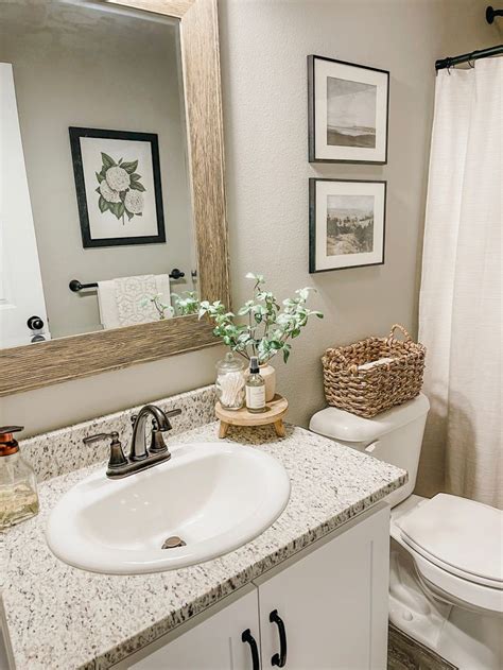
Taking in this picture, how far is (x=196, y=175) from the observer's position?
127 centimetres

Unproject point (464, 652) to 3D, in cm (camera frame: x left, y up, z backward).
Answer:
(-64, -96, -149)

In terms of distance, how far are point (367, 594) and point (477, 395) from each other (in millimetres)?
1000

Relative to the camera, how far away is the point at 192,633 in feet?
2.56

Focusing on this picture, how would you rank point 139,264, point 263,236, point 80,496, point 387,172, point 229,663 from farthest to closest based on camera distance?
1. point 387,172
2. point 263,236
3. point 139,264
4. point 80,496
5. point 229,663

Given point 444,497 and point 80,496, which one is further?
point 444,497

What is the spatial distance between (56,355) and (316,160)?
3.07ft

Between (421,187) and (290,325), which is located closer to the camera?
(290,325)

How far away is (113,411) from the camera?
1.24 meters

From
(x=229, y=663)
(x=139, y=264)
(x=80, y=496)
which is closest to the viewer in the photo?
(x=229, y=663)

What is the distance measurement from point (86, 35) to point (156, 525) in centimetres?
109

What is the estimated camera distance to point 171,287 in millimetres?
1272

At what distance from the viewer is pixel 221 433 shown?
1266 millimetres

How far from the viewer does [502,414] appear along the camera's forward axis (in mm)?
1798

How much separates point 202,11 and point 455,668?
196 cm

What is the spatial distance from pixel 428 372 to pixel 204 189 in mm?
1184

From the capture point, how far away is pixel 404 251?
6.15 feet

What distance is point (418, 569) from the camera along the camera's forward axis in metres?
1.41

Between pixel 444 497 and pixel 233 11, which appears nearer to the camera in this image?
pixel 233 11

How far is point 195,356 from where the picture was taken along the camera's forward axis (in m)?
1.36

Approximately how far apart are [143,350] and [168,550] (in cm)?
53

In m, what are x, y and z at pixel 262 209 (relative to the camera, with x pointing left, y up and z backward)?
(-0.03, 0.36, -1.41)

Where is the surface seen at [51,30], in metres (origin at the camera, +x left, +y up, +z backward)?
(0.42, 0.64, -1.03)
